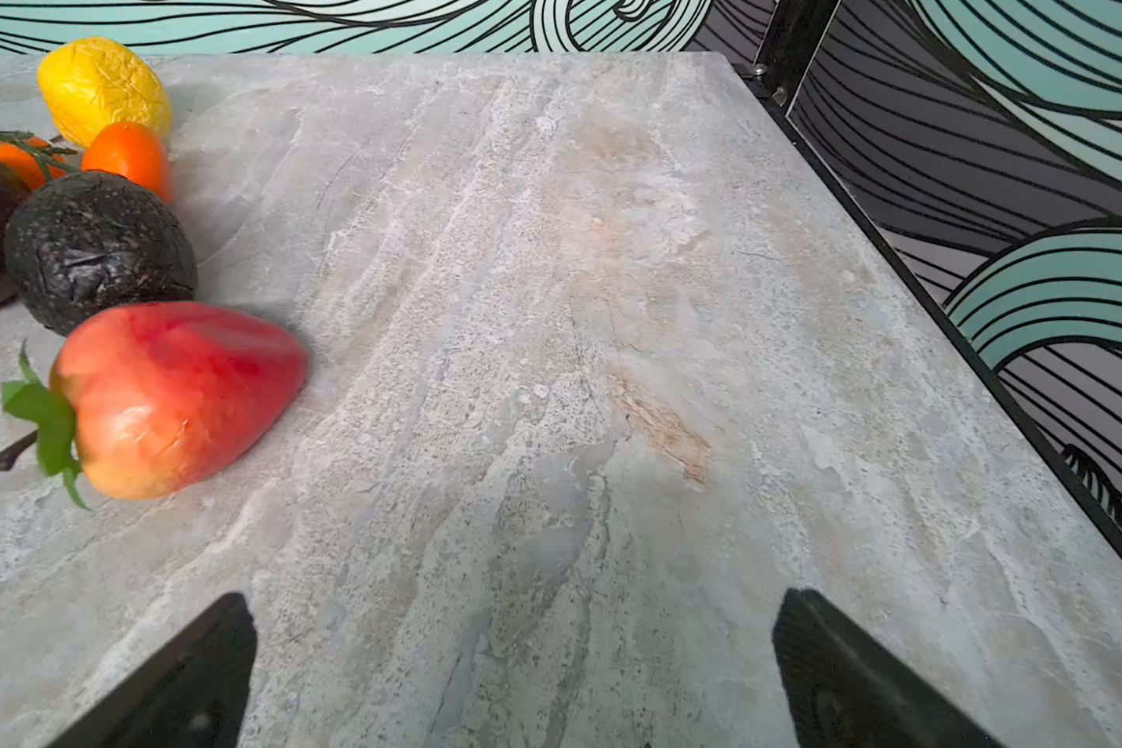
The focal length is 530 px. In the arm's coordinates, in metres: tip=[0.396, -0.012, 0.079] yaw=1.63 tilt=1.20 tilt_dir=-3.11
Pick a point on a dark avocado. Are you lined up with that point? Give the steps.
Dark avocado: pixel (98, 248)
Where the gripper would land if lowered straight down: (488, 698)
Offset right in the image ≈ -0.145 m
Offset up in the image ≈ 0.116 m
Image right, in the arm's axes = (cos(yaw), sin(yaw)) = (cos(1.63), sin(1.63)) = (-0.059, 0.998)
Image up, in the arm's axes = (-sin(yaw), cos(yaw)) = (-0.998, -0.059)
Move = offset right · image right + offset up · image up = -0.145 · (-0.059, 0.998) + 0.116 · (-0.998, -0.059) = (-0.107, -0.152) m
Goal = tip + move = (0.396, -0.012) + (-0.107, -0.152) = (0.289, -0.164) m
Length of the move = √((-0.107)² + (-0.152)²) = 0.186 m
Lined up (within 0.02 m)? 0.186 ≥ 0.02, so no
